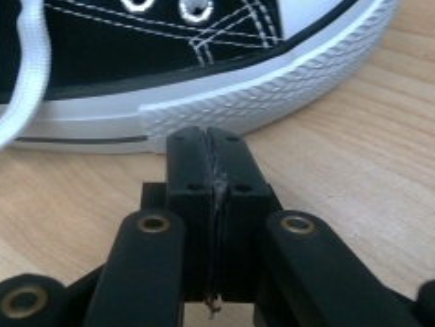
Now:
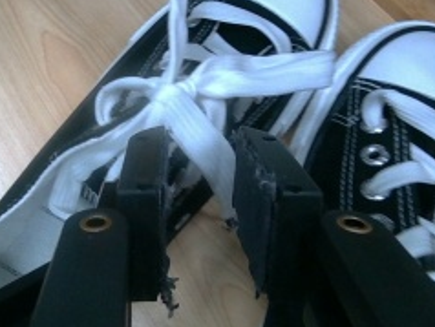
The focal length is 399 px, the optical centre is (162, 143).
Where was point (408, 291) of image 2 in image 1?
on the gripper
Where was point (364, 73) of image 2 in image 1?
out of view
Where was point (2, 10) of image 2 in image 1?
out of view
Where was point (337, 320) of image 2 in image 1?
on the gripper
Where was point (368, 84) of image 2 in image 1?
out of view
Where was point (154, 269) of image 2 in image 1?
on the gripper
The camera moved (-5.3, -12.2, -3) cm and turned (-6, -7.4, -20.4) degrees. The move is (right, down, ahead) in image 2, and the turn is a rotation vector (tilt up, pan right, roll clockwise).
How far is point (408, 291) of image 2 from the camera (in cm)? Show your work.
In image 1: it moves with the camera, so can't triangulate
Depth ≈ 5.5 cm
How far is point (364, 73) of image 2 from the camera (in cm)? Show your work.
In image 1: out of view, so can't triangulate
Depth ≈ 17.7 cm
